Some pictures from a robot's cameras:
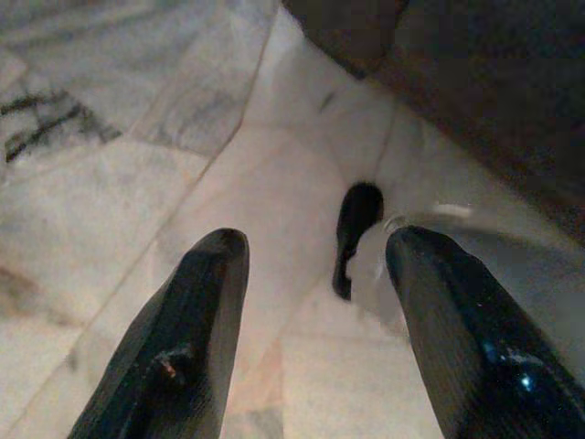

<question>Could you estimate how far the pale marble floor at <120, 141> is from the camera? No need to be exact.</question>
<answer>It's 64 cm away.</answer>
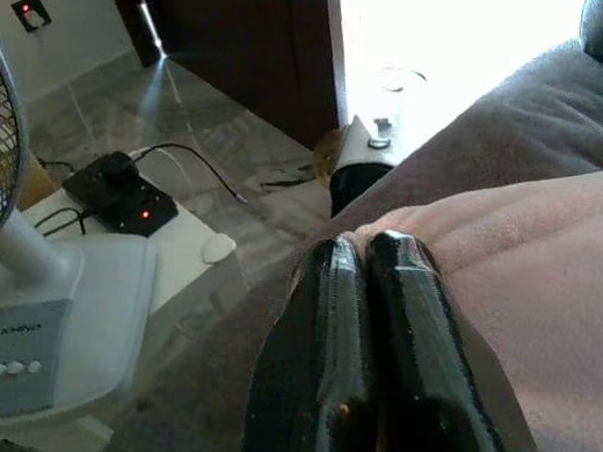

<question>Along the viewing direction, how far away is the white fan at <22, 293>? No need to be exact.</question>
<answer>It's 58 cm away.</answer>
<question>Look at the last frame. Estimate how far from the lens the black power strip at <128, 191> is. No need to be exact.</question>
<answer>It's 74 cm away.</answer>
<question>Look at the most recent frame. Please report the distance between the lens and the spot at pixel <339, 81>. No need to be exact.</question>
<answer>Around 105 cm.</answer>
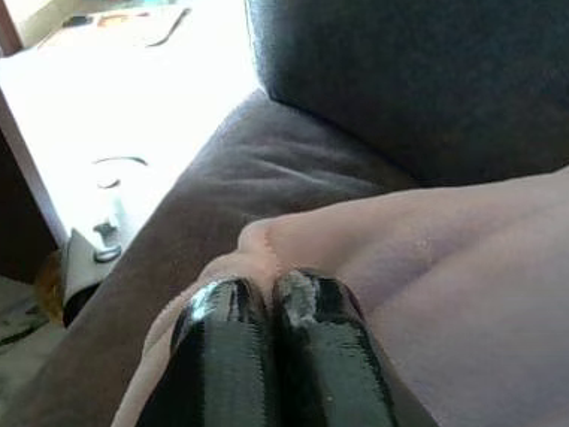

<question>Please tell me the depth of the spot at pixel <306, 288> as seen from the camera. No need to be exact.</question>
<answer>Around 8 cm.</answer>
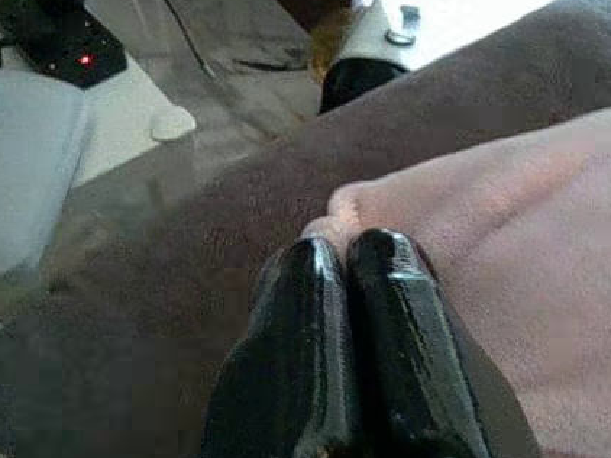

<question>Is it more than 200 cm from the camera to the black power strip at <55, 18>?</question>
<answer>no</answer>
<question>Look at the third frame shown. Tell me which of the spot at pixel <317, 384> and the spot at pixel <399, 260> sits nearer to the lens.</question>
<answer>The nearer one is the spot at pixel <317, 384>.</answer>
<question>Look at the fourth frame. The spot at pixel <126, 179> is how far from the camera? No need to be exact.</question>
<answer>Around 63 cm.</answer>
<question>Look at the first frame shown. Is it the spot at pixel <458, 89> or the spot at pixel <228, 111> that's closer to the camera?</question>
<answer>The spot at pixel <458, 89> sits closer.</answer>
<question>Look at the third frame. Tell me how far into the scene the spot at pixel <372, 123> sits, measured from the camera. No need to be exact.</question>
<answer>Roughly 53 cm.</answer>
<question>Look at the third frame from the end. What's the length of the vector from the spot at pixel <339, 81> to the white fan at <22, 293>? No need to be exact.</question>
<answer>They're about 75 cm apart.</answer>
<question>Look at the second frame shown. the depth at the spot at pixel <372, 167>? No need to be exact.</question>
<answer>Somewhere near 92 cm.</answer>
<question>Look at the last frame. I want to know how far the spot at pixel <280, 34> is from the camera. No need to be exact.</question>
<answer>Roughly 123 cm.</answer>
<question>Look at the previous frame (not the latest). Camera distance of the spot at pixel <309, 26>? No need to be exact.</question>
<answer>Somewhere near 53 cm.</answer>
